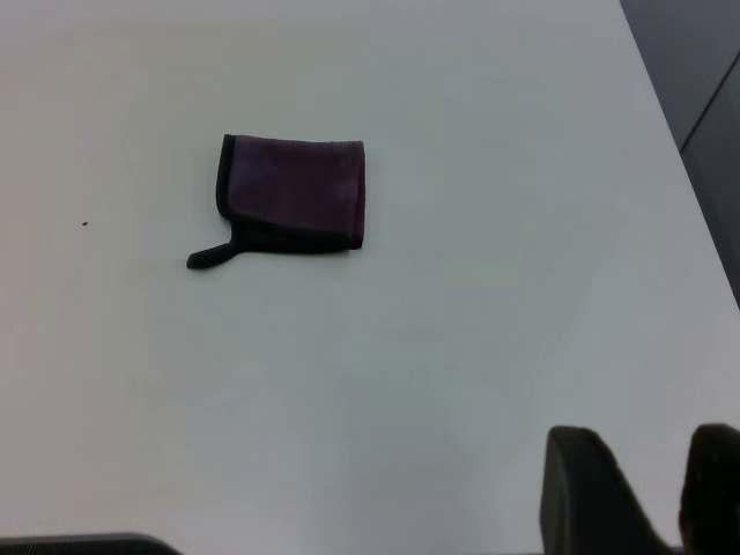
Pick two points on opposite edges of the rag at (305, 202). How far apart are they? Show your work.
True size ≈ 11.9 cm
Endpoints: (216, 202), (364, 202)
Apparent size = 364 - 216 = 148 px
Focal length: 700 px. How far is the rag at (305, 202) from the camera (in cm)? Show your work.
Depth = focal length · true size / apparent size = 700 · 11.9 / 148 = 56.3 cm
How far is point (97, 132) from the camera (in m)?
0.614
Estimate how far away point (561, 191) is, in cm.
61.2
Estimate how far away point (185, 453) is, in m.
0.471
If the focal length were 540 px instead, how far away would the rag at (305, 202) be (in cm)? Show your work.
Depth = focal length · true size / apparent size = 540 · 11.9 / 148 = 43.4 cm
